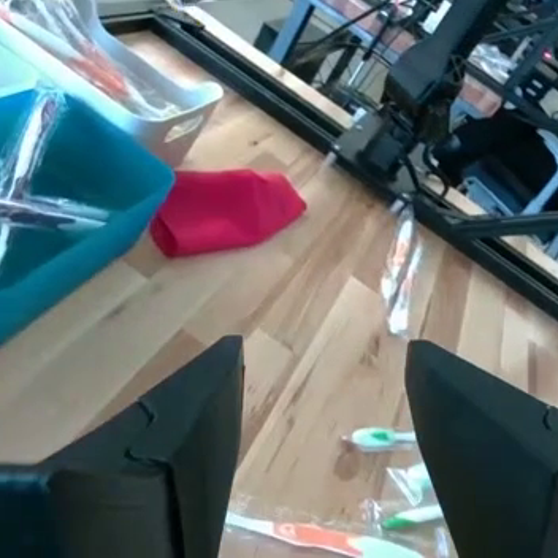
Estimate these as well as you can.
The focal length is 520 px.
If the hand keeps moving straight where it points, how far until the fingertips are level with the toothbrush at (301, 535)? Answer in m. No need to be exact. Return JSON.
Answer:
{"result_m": 0.14}
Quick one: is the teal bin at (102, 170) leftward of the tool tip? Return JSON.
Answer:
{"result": true}
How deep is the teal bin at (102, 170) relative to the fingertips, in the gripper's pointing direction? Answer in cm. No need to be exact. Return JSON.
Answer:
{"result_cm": 31}
